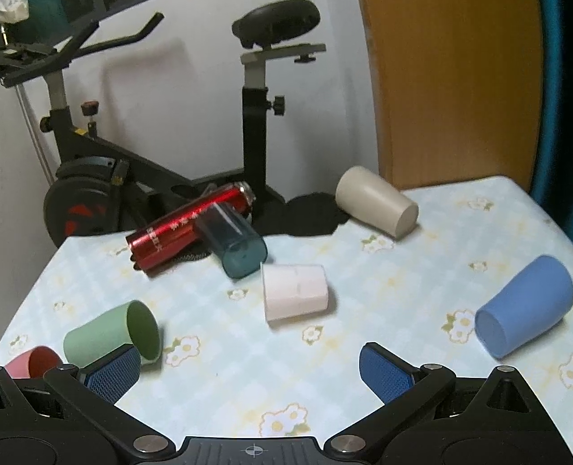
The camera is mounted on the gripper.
deeper object, the spot at 27,342 vs the spot at 61,111 - the spot at 61,111
the spot at 409,42 depth from viewpoint - 397 mm
camera-to-spot at 193,354 distance - 325 mm
